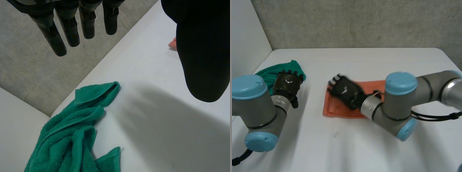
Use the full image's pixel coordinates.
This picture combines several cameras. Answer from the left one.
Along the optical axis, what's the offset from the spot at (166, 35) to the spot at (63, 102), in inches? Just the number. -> 13
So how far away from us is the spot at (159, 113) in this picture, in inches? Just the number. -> 8
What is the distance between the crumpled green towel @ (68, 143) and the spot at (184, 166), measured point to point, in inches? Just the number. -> 7
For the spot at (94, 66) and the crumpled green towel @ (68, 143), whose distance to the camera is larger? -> spot at (94, 66)
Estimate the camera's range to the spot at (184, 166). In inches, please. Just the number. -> 5
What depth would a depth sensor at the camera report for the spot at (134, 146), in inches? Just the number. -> 8
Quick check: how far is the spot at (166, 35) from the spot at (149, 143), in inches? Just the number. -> 11
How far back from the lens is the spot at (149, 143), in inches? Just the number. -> 7
